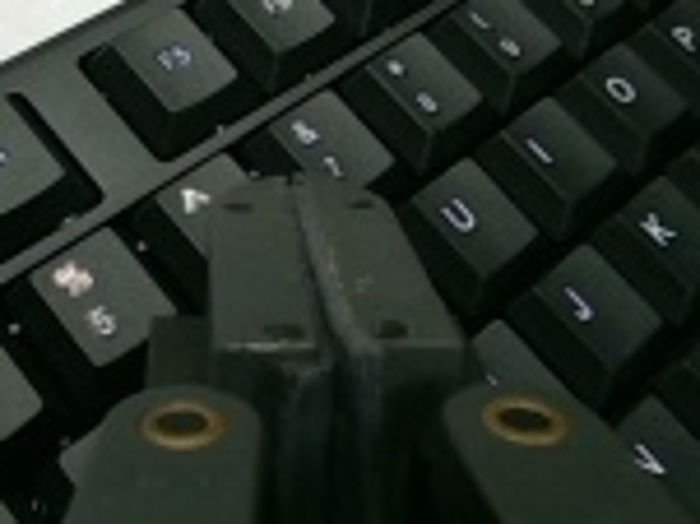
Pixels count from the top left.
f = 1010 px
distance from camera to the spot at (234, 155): 0.13 m
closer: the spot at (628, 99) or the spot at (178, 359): The spot at (178, 359)
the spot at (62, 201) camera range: 0.12 m
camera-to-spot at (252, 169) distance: 0.13 m
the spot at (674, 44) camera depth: 0.16 m
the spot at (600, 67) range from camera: 0.16 m
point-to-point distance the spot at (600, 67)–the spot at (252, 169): 0.06 m
